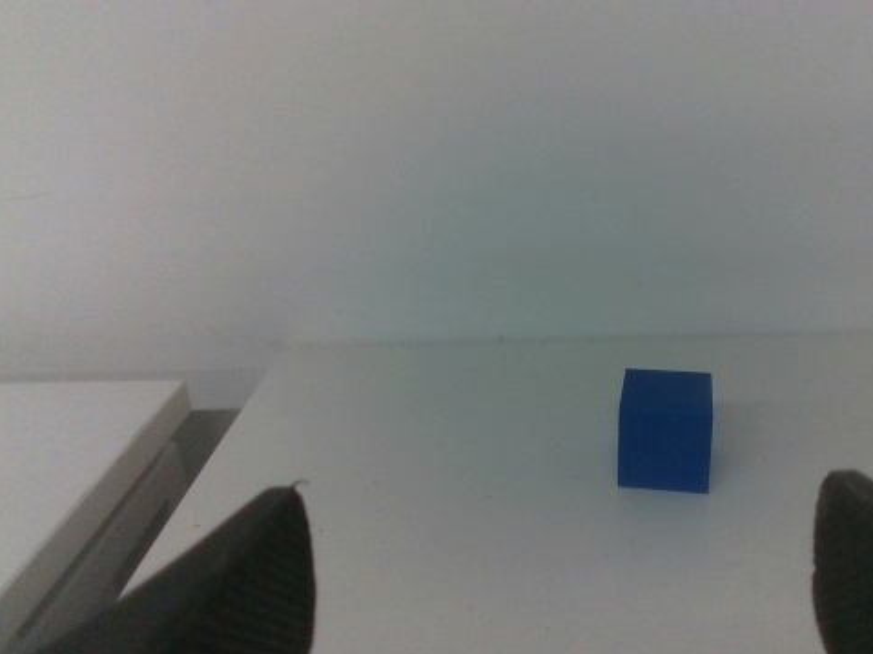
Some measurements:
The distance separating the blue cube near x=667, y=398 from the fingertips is 0.344m.
